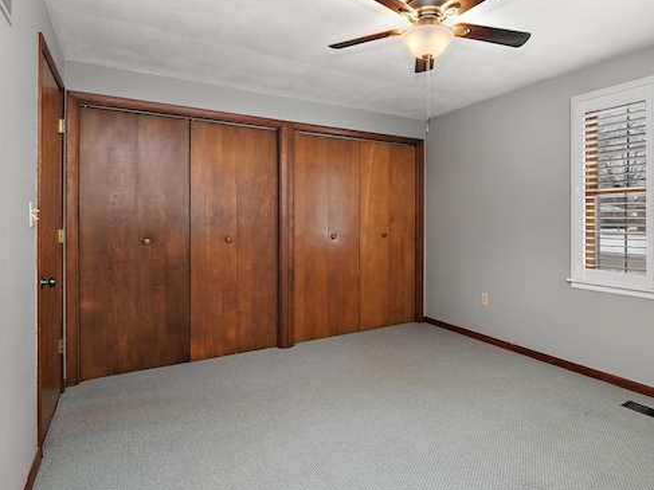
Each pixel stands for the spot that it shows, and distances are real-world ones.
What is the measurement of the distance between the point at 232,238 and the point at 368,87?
6.05 feet

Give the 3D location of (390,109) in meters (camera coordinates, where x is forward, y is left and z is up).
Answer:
(4.62, -0.69, 1.47)

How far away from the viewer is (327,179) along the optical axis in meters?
4.49

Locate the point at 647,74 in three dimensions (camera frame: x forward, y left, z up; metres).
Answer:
(2.83, -2.24, 1.19)

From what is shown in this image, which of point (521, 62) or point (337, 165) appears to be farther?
point (337, 165)

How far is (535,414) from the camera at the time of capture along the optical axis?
8.82 feet

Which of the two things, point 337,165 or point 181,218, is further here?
point 337,165

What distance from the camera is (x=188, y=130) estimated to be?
3.84 meters

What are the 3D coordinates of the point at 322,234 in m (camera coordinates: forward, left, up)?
(4.49, 0.03, 0.11)

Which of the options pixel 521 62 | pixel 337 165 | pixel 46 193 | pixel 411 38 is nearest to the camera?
pixel 411 38

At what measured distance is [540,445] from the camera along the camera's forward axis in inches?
91.0

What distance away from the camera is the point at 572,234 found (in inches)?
134

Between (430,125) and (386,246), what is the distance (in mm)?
1498

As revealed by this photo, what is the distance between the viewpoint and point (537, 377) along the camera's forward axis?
130 inches

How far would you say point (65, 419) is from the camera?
285cm

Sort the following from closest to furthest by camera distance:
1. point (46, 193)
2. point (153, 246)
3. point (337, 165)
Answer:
point (46, 193)
point (153, 246)
point (337, 165)

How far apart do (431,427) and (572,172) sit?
230cm

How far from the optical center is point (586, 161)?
10.8 feet

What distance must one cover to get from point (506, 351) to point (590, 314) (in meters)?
0.91

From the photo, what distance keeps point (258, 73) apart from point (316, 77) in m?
0.47

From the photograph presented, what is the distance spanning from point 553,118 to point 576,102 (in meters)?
0.23

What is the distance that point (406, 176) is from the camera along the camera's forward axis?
16.3 feet

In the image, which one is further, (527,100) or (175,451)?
(527,100)
